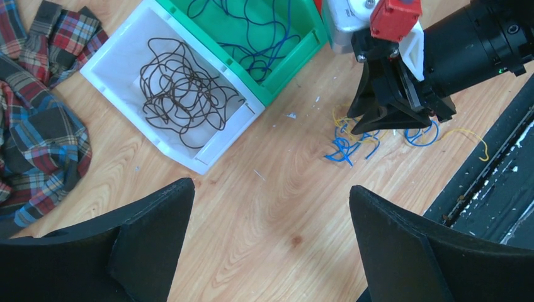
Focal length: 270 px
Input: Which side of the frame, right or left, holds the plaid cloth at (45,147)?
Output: left
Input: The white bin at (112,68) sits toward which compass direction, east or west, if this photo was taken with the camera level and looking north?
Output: west
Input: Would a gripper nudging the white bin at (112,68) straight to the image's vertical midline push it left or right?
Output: right
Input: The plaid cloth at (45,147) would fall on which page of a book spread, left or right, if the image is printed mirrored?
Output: right
